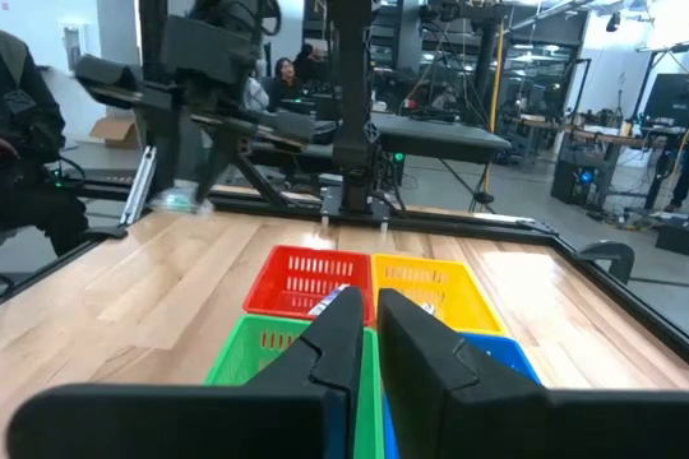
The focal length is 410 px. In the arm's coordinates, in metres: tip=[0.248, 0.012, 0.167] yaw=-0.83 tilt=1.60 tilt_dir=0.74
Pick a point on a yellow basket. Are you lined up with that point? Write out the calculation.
Yellow basket: pixel (438, 282)
Where the gripper would land, going straight down: below the image
Offset right in the image: about 0.122 m
Offset up in the image: about 0.345 m
Image right, in the arm's axes = (cos(yaw), sin(yaw)) = (cos(-0.83), sin(-0.83)) = (0.675, -0.738)
Image up, in the arm's axes = (-sin(yaw), cos(yaw)) = (0.738, 0.675)
Move = offset right * image right + offset up * image up = 0.122 * (0.675, -0.738) + 0.345 * (0.738, 0.675) = (0.337, 0.143) m
Target = tip + move = (0.248, 0.012) + (0.337, 0.143) = (0.585, 0.155) m
Length of the move = sqrt(0.337^2 + 0.143^2) = 0.366 m
Lined up (within 0.02 m)? 0.366 >= 0.02, so no
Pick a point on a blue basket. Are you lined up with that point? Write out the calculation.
Blue basket: pixel (509, 348)
Where the gripper would land, going straight down: below the image
Offset right in the image: about 0.141 m
Offset up in the image: about 0.187 m
Image right, in the arm's axes = (cos(yaw), sin(yaw)) = (cos(-0.83), sin(-0.83)) = (0.675, -0.738)
Image up, in the arm's axes = (-sin(yaw), cos(yaw)) = (0.738, 0.675)
Move = offset right * image right + offset up * image up = 0.141 * (0.675, -0.738) + 0.187 * (0.738, 0.675) = (0.233, 0.022) m
Target = tip + move = (0.248, 0.012) + (0.233, 0.022) = (0.481, 0.034) m
Length of the move = sqrt(0.233^2 + 0.022^2) = 0.234 m
Lined up (within 0.02 m)? 0.234 >= 0.02, so no
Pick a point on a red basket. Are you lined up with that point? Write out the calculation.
Red basket: pixel (303, 272)
Where the gripper would land, going straight down: below the image
Offset right in the image: about -0.038 m
Offset up in the image: about 0.349 m
Image right, in the arm's axes = (cos(yaw), sin(yaw)) = (cos(-0.83), sin(-0.83)) = (0.675, -0.738)
Image up, in the arm's axes = (-sin(yaw), cos(yaw)) = (0.738, 0.675)
Move = offset right * image right + offset up * image up = -0.038 * (0.675, -0.738) + 0.349 * (0.738, 0.675) = (0.232, 0.264) m
Target = tip + move = (0.248, 0.012) + (0.232, 0.264) = (0.480, 0.276) m
Length of the move = sqrt(0.232^2 + 0.264^2) = 0.351 m
Lined up (within 0.02 m)? 0.351 >= 0.02, so no
